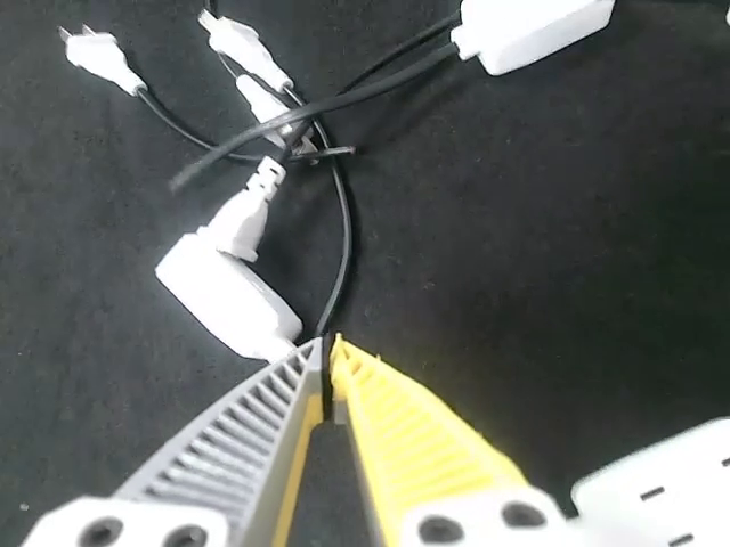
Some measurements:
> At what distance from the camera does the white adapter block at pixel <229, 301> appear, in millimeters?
177
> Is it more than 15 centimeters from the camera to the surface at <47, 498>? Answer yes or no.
yes
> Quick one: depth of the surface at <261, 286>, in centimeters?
19.0
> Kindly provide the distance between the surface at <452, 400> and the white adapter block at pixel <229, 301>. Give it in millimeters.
82
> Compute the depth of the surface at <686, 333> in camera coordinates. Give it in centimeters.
16.1
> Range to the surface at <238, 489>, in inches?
3.1
